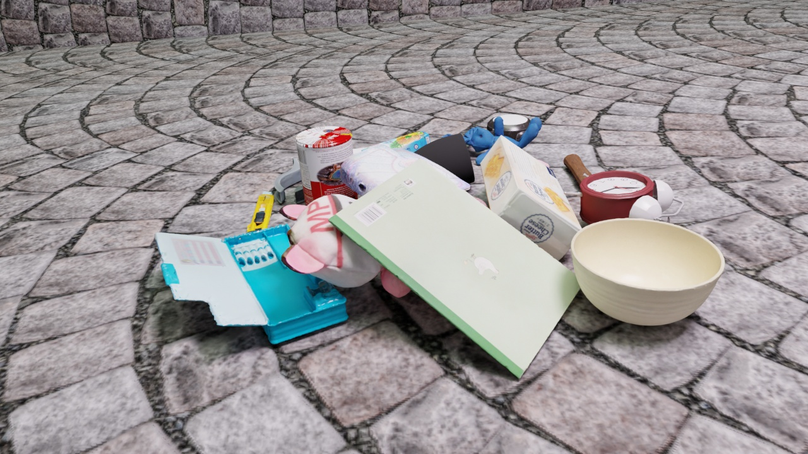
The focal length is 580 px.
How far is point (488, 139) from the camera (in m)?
1.030
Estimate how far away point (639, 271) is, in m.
0.590
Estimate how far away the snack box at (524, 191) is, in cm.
80.2
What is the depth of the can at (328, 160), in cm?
90.6
